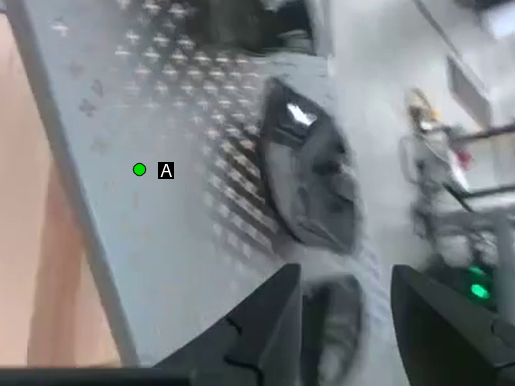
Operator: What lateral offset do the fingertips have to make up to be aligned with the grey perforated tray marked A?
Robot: 8.4 centimeters left, approximately.
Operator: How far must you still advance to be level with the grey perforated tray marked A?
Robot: About 7.6 centimeters along the axis.
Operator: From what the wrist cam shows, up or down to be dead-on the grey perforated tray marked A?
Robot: Up, toward the grey perforated tray marked A.
